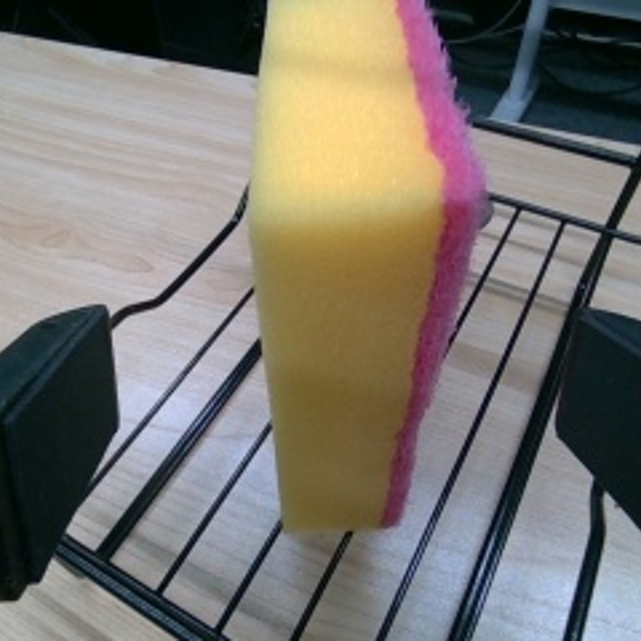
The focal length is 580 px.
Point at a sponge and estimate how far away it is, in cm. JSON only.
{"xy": [367, 174], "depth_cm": 7.5}
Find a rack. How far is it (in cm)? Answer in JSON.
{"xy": [215, 586], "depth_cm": 17.9}
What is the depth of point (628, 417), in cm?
8.3
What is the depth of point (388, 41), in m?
0.096
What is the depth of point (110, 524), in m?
0.193
